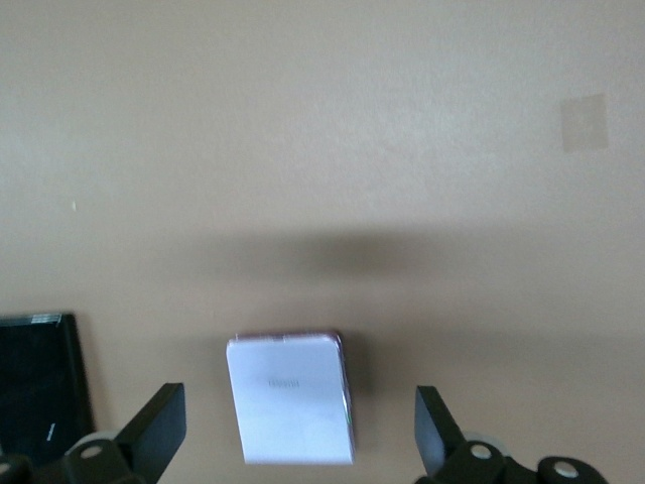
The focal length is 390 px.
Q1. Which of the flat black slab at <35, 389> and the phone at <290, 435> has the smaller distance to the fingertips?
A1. the phone

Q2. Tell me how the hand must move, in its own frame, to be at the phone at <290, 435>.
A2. left 1.2 cm / down 6.6 cm / forward 7.9 cm

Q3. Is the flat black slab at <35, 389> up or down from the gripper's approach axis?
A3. down

